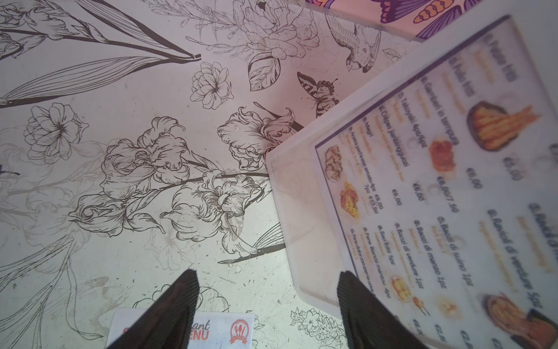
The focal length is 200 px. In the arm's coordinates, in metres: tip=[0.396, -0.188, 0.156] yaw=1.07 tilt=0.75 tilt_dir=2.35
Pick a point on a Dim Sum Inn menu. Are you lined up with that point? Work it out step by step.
Dim Sum Inn menu: at (438, 170)
Spot straight below the gripper: (238, 247)
Offset right in the image ≈ 0.086 m
Offset up in the image ≈ 0.051 m
Image right, in the arm's axes = (cos(yaw), sin(yaw)) = (cos(1.07), sin(1.07)) = (0.480, 0.877)
Image up, in the arm's axes = (-sin(yaw), cos(yaw)) = (-0.877, 0.480)
Move = offset right × image right + offset up × image up = 0.086 × (0.480, 0.877) + 0.051 × (-0.877, 0.480) = (-0.003, 0.100) m
Target = tip + move = (0.396, -0.188) + (-0.003, 0.100) = (0.393, -0.088) m
Length of the move = √((-0.003)² + 0.100²) = 0.100 m
Lined up (within 0.02 m)? 0.100 ≥ 0.02, so no
